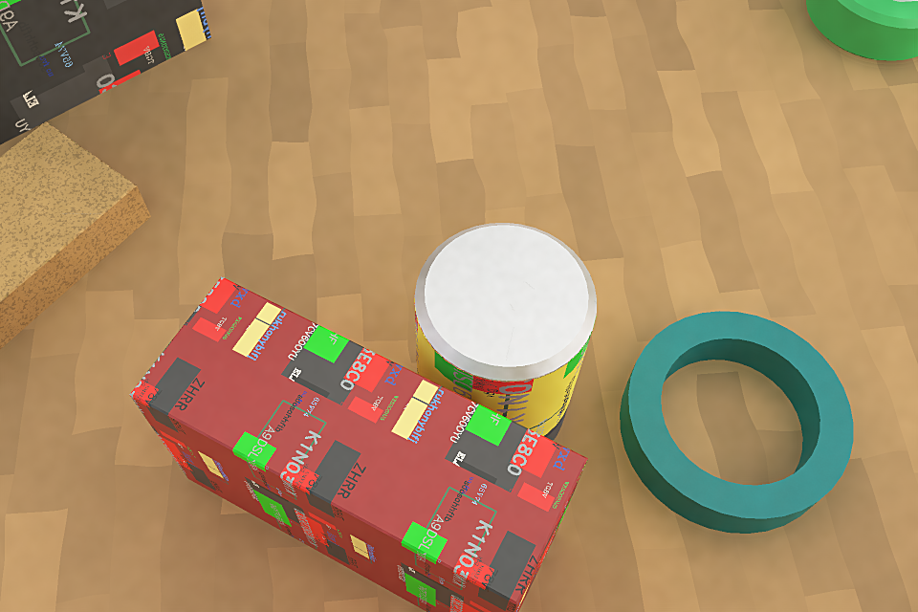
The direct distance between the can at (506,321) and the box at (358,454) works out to 7.7 cm.
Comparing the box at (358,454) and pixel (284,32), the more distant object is pixel (284,32).
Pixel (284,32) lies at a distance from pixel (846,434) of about 40.8 cm.
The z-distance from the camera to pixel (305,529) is 39.8 cm.
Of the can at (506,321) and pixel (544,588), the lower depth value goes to the can at (506,321).
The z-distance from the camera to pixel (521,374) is 35.4 cm.
